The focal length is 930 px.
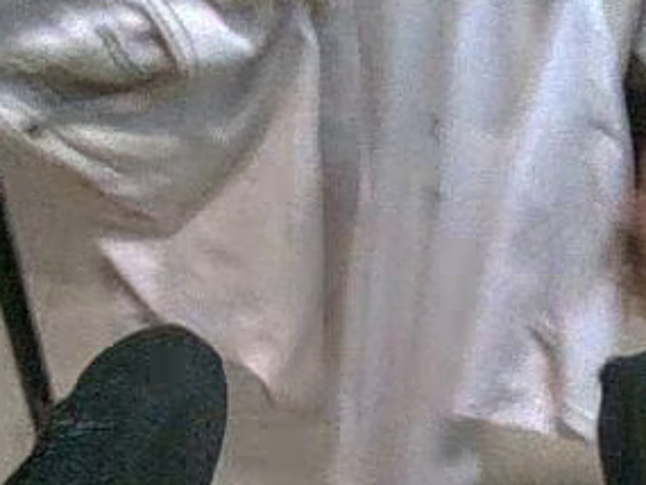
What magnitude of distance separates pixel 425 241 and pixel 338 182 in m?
0.065

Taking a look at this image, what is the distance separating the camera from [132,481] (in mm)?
68

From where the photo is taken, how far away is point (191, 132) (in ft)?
1.586

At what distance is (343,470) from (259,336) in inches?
5.52

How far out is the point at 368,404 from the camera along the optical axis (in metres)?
0.592

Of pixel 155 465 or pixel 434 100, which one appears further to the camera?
pixel 434 100

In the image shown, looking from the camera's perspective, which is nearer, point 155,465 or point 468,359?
point 155,465

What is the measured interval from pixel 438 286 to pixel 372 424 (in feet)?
0.487

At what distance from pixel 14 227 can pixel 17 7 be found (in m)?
0.262

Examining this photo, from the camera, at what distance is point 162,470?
0.074 meters

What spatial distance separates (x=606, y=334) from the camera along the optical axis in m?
0.470

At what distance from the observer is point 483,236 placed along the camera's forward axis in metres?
0.467

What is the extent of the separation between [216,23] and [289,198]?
0.360ft

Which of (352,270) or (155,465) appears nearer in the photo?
(155,465)

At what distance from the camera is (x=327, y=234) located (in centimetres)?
55.3

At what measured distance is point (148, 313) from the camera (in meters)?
0.585

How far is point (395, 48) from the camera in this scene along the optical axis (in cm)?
49.6

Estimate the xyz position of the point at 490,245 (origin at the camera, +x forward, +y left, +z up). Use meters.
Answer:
(0.461, -0.084, -0.003)

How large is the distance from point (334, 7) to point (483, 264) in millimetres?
147

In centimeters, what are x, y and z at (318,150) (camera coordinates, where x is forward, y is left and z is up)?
(49.9, 0.2, 4.8)

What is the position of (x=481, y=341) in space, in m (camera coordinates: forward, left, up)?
(0.473, -0.082, -0.052)
